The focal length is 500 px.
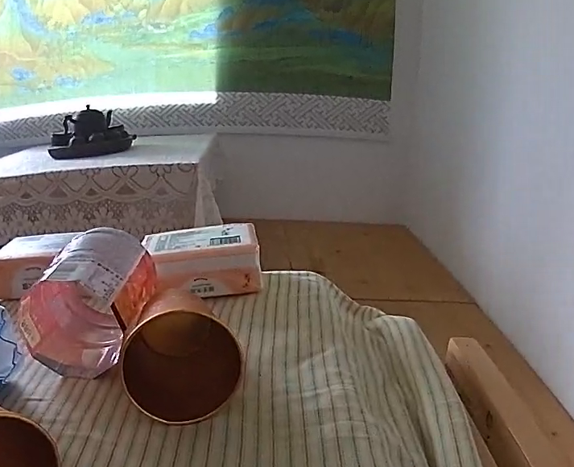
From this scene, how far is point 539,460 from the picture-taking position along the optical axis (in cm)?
28.9

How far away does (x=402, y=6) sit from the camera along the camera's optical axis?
1.675 meters

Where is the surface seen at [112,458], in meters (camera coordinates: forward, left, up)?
(0.248, 0.099, -0.124)

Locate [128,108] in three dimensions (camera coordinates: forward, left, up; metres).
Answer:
(1.715, 0.560, 0.476)

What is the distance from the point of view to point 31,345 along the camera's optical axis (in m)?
0.316

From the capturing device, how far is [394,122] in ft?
5.932

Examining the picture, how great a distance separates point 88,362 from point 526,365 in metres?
0.955

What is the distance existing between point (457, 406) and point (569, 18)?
2.979ft

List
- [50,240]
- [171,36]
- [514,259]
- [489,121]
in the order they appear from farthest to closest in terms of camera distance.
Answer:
[171,36], [489,121], [514,259], [50,240]

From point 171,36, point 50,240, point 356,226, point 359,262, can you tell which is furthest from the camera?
point 356,226

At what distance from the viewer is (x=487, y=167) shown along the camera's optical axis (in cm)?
123.2

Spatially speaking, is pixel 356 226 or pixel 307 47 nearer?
pixel 307 47

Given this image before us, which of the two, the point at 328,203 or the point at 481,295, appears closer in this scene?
the point at 481,295

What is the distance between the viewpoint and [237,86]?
1.732 meters

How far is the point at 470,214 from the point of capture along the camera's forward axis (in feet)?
4.377

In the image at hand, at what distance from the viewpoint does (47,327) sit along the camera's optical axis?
0.311 metres

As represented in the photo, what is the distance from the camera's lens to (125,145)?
1.352 meters

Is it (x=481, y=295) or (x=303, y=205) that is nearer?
(x=481, y=295)

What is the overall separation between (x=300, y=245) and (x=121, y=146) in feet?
2.095

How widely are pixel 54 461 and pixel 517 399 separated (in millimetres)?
349

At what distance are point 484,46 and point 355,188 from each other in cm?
79.3

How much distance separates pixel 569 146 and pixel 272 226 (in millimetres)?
1113

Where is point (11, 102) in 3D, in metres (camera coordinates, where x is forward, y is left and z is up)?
(1.666, 1.026, 0.558)
